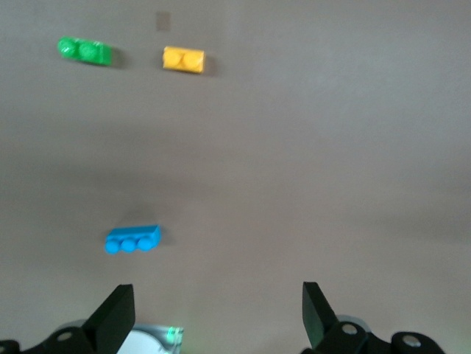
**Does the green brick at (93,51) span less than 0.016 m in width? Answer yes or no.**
No.

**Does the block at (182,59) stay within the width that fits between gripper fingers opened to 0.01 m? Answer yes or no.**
No.

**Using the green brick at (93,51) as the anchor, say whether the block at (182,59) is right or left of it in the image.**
Right.

